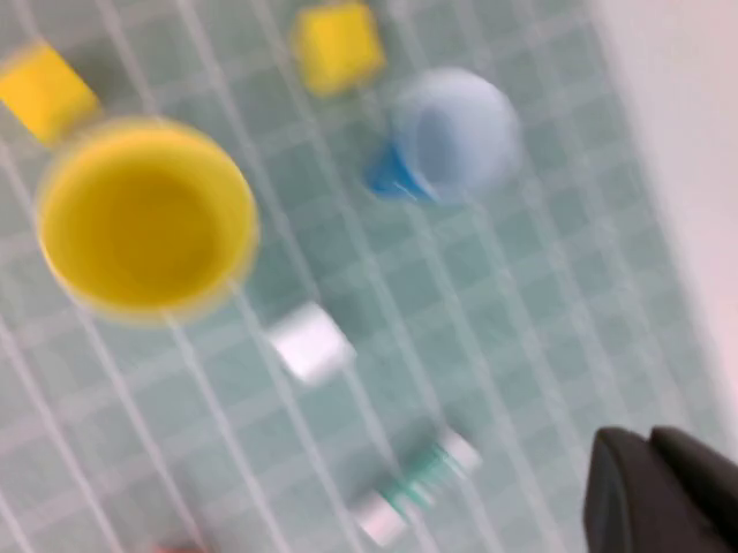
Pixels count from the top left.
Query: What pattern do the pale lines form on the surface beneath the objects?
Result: A grid of crossing lines
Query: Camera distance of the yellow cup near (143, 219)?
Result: 35.8 centimeters.
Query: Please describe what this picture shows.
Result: The picture shows a blurry view of a grid-lined greenish surface holding a yellow round container, a blue cup, yellow and white blocks, and a green and white object, with dark gripper tips at the lower right.
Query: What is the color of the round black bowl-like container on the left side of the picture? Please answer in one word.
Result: Yellow
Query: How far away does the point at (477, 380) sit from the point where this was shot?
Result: 47.1 centimeters.
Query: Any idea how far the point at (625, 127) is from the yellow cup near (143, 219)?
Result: 34.3 centimeters.
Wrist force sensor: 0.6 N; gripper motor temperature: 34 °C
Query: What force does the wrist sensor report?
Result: The wrist force sensor reports 0.6 N.
